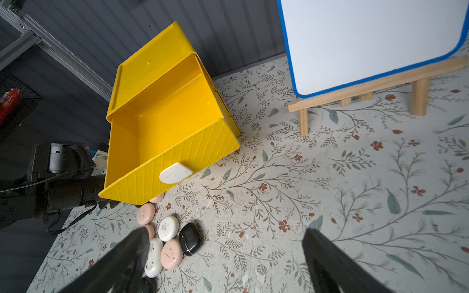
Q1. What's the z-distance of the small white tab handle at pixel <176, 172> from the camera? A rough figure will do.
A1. 21 centimeters

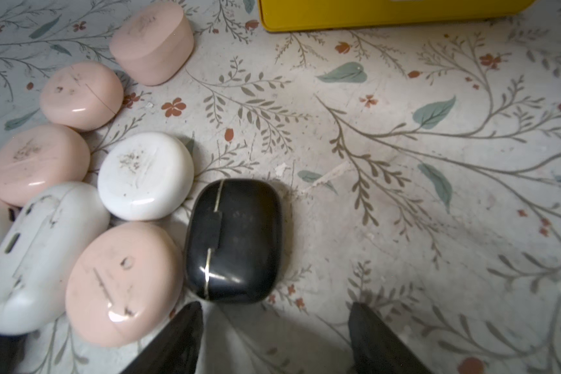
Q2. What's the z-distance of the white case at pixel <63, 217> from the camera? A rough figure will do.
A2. 10 centimeters

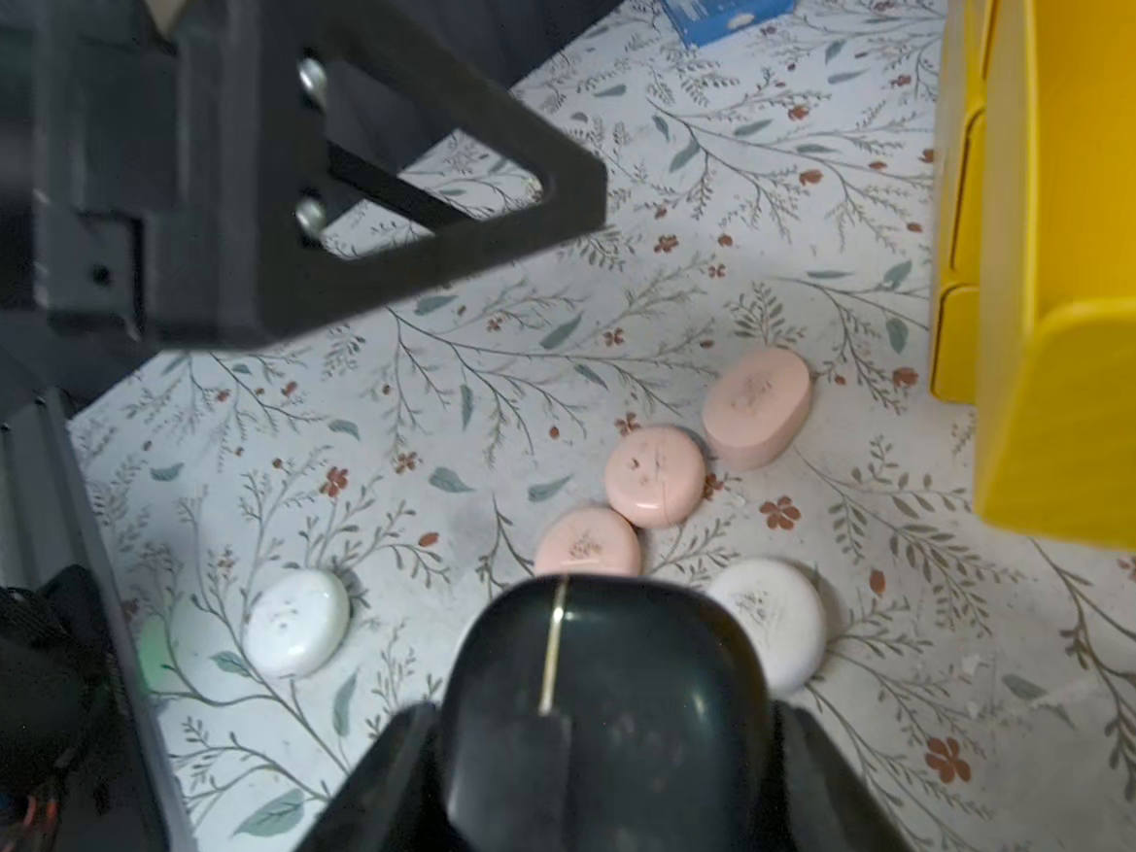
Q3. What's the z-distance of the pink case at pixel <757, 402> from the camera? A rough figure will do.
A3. 31 centimeters

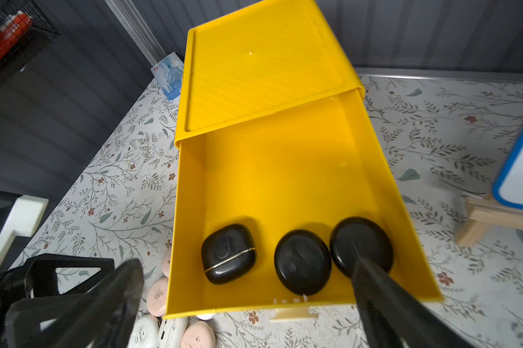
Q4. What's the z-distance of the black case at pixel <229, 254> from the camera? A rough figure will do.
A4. 21 centimeters

